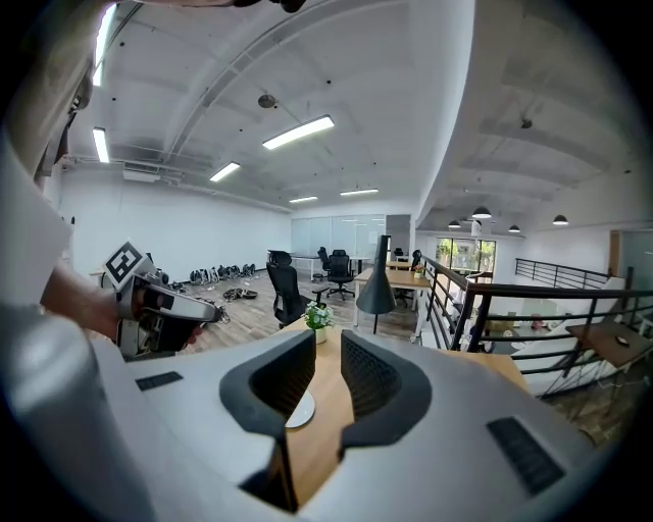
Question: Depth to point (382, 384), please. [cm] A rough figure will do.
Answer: Approximately 6 cm.

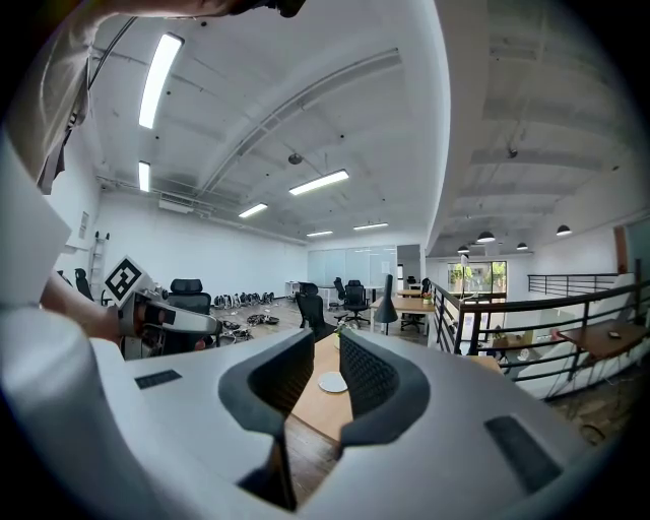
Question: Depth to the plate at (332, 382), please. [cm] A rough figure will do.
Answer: Approximately 61 cm.

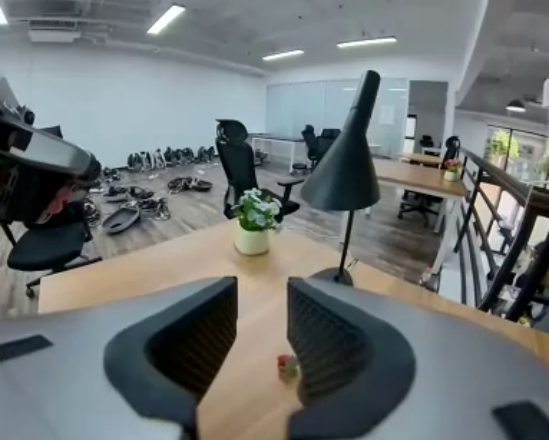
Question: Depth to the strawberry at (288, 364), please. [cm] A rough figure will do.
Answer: Approximately 36 cm.

